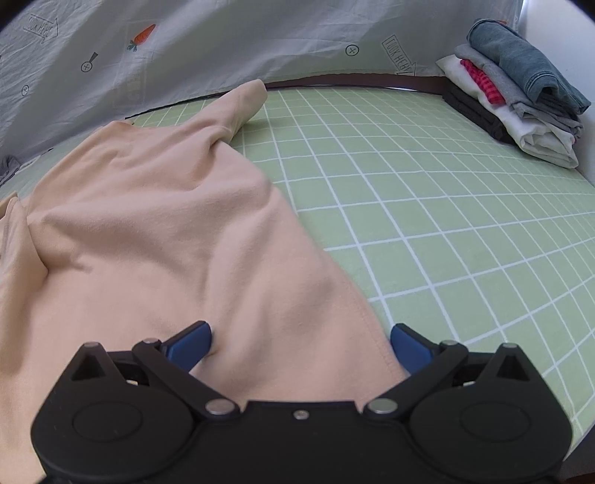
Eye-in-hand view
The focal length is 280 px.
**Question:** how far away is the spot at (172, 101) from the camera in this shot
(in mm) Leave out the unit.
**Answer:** 465

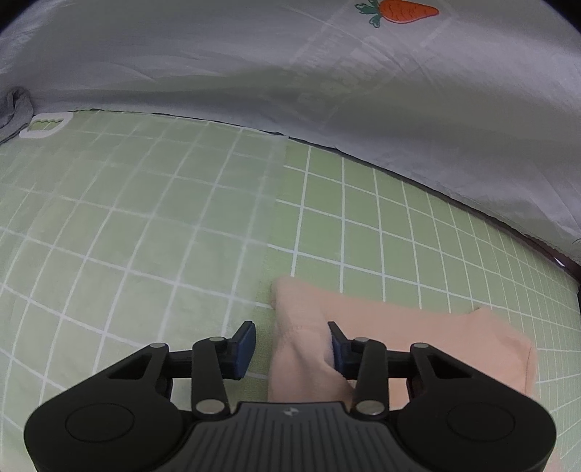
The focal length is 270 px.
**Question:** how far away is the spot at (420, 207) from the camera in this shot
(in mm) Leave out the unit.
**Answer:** 275

